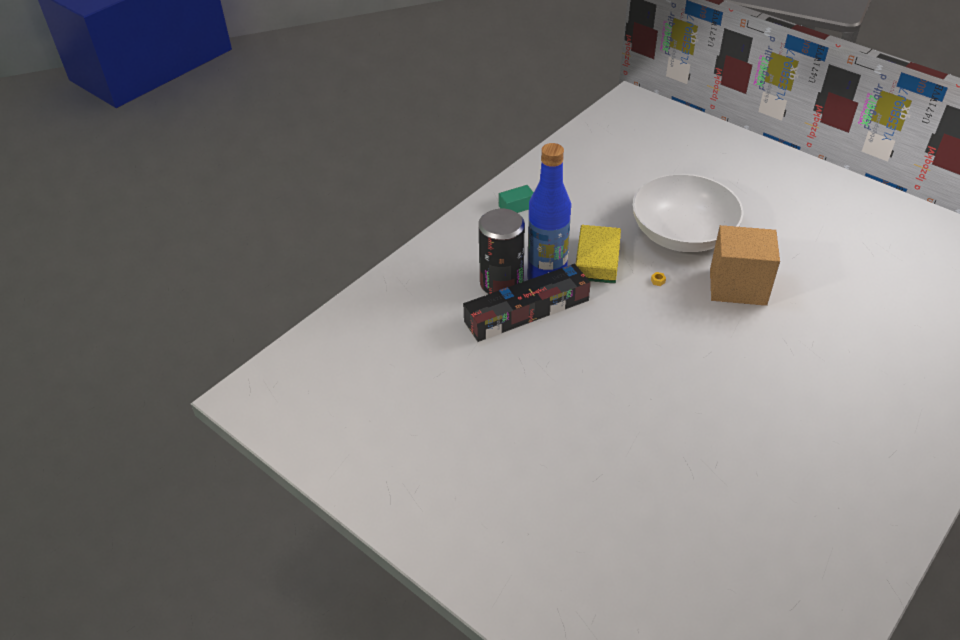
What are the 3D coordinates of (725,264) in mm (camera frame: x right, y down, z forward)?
(347, -78, 1282)

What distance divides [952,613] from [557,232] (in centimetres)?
131.9

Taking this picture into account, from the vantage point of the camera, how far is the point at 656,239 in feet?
4.51

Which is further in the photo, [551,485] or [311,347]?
[311,347]

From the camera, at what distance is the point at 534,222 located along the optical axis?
128.0 centimetres

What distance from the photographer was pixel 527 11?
12.410ft

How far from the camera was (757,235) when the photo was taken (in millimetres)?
1302

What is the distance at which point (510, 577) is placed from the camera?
3.388 ft

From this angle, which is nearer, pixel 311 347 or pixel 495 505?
pixel 495 505

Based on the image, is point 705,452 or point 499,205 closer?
point 705,452

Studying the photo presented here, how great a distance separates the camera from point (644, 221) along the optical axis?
144.0cm

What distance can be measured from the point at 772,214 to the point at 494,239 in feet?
1.65

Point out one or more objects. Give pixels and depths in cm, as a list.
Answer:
- sponge [598, 253]: 136.7 cm
- bottle [549, 216]: 126.0 cm

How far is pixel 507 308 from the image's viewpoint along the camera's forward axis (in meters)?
1.28

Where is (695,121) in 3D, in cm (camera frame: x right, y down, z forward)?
(39.4, -36.3, 165.9)

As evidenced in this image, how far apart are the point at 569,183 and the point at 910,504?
73.5cm

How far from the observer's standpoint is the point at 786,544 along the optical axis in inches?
41.55

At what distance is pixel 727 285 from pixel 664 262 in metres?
0.12
